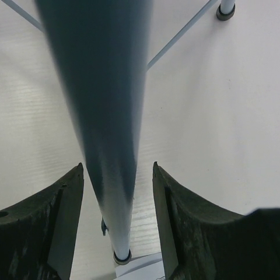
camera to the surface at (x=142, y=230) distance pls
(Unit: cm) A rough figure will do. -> 26 centimeters
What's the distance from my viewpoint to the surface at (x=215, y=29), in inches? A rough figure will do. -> 11 inches
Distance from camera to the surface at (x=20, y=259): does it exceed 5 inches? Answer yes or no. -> no
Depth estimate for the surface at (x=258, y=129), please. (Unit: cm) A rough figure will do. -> 28 centimeters
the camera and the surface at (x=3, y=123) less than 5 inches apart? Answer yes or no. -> no
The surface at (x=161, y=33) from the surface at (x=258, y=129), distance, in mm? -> 163 millimeters
